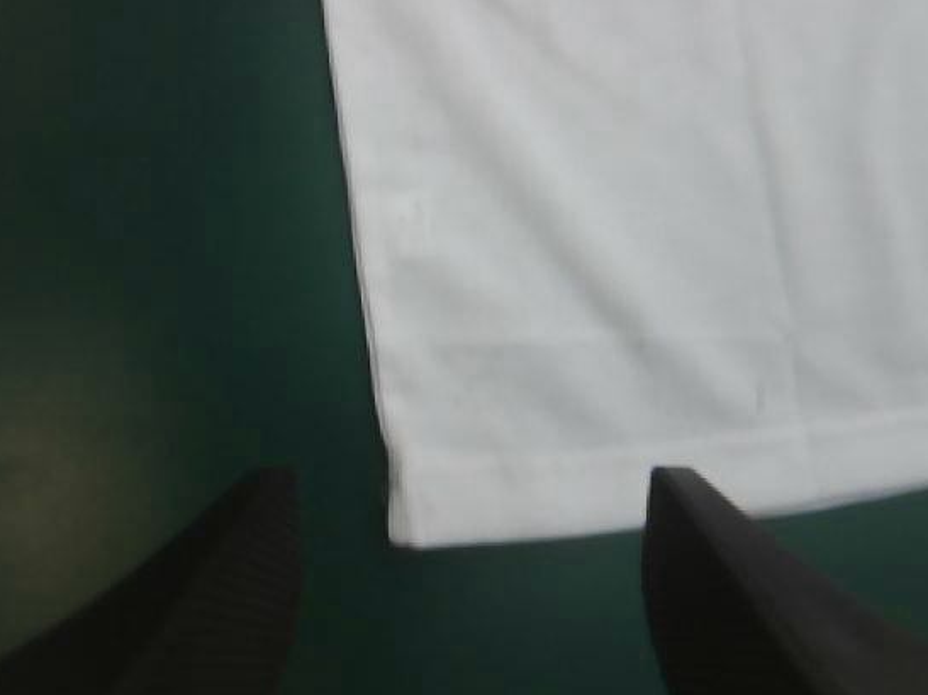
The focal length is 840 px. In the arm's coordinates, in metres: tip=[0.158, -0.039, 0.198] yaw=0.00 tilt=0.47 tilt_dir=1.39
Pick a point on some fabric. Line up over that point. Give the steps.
Fabric: pixel (686, 190)
Where the gripper would land: (437, 454)
Error right in the image ≈ 0.081 m
Error up in the image ≈ 0.081 m
Image right, in the arm's axes = (cos(yaw), sin(yaw)) = (cos(0.00), sin(0.00)) = (1.000, 0.000)
Image up, in the arm's axes = (-sin(yaw), cos(yaw)) = (0.000, 1.000)
Move = error right · image right + error up · image up = 0.081 · (1.000, 0.000) + 0.081 · (0.000, 1.000) = (0.081, 0.081) m
New position = tip + move = (0.158, -0.039) + (0.081, 0.081) = (0.239, 0.042) m
Length of the move = √(0.081² + 0.081²) = 0.115 m
Lined up to begin with (within 0.02 m)? 0.115 ≥ 0.02, so no
